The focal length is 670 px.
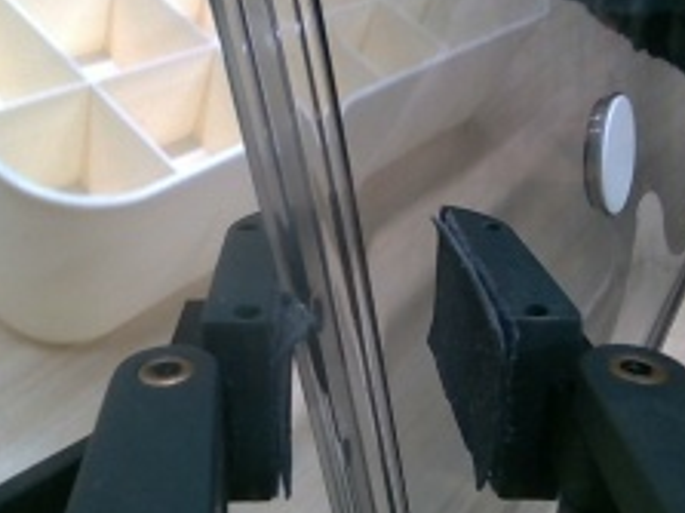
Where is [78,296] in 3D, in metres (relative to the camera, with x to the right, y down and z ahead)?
(-0.074, 0.011, 0.184)

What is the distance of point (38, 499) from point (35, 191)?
0.315 ft

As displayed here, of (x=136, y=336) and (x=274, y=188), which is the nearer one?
(x=274, y=188)

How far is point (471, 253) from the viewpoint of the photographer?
0.096 meters

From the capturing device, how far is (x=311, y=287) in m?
0.084

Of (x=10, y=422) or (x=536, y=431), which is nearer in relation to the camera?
(x=536, y=431)

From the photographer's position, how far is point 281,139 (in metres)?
0.079

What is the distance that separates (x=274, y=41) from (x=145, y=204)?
0.310 ft

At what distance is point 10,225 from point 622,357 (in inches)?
5.54

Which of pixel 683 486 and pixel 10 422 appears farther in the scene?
pixel 10 422

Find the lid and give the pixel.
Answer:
(637, 23)

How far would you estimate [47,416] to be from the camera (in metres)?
0.194

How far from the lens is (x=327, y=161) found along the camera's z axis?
0.264 ft

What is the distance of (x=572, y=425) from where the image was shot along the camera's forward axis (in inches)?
3.07

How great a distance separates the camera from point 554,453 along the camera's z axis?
82mm

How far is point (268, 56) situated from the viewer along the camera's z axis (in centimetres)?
7.6

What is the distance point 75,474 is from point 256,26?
0.052 meters

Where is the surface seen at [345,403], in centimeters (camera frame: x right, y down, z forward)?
(0.0, 1.9, 9.0)
